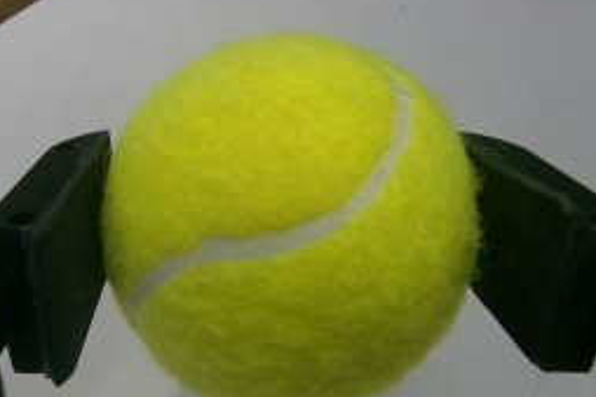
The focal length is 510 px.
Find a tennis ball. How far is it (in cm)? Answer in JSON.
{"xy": [292, 207], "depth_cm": 7.7}
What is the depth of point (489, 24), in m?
0.299
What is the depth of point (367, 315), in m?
0.078
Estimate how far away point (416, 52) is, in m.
0.281
